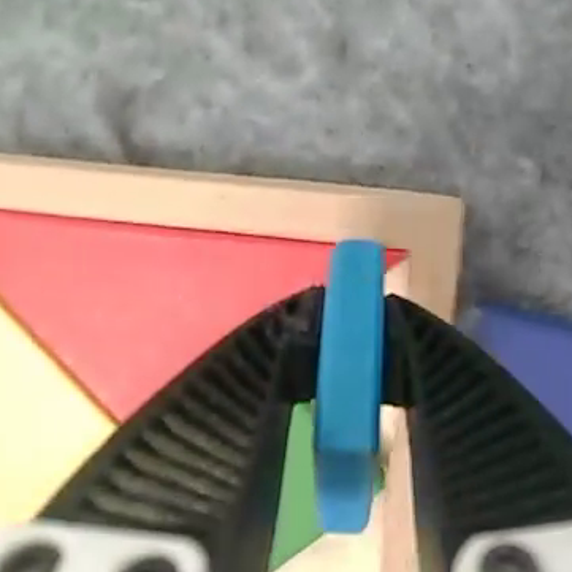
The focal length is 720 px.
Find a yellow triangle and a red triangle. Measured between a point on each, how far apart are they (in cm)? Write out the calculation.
Yellow triangle: pixel (0, 427), depth ≈ 15.1 cm
Red triangle: pixel (124, 301), depth ≈ 14.6 cm
Offset across the image ≈ 3.8 cm
Depth offset = 15.1 - 14.6 = 0.5 cm
Straight-line distance = sqrt(offset across the image^2 + depth offset^2) = sqrt(3.8^2 + 0.5^2) = 3.8 cm
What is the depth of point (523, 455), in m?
0.090
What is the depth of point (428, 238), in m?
0.142
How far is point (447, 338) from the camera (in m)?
0.114
